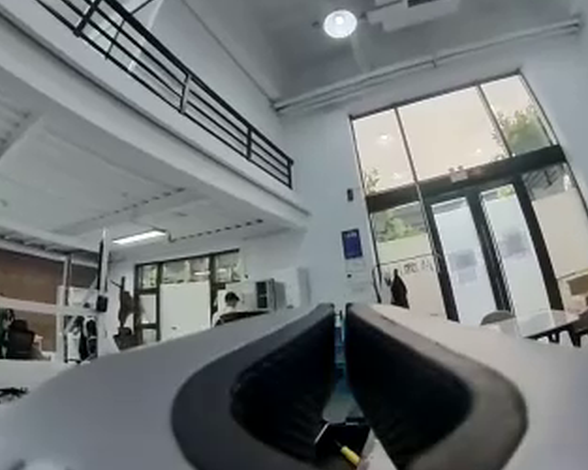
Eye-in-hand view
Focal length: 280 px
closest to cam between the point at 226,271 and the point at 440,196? point at 440,196
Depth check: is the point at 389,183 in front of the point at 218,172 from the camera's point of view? nope
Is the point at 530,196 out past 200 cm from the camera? yep
